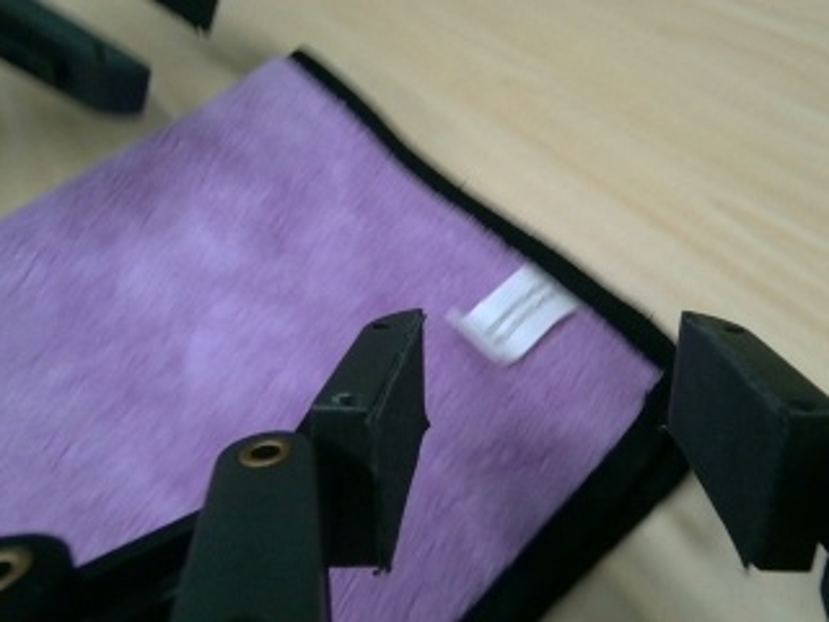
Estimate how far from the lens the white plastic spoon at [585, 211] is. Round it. No white plastic spoon in view, so I can't say.
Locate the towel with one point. [141, 322]
